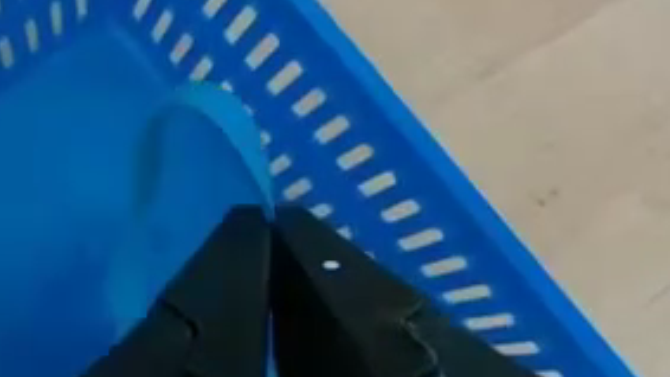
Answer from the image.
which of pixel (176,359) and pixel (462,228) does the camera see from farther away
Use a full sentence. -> Between pixel (176,359) and pixel (462,228), the object deeper in the scene is pixel (462,228).
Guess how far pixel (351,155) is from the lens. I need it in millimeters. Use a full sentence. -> The estimated depth of pixel (351,155) from the camera is 184 millimetres.
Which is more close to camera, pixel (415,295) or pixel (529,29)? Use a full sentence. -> Of pixel (415,295) and pixel (529,29), the shallower in depth is pixel (415,295).
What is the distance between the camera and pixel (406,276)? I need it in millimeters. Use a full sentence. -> Along the camera's viewing axis, pixel (406,276) is 171 millimetres out.
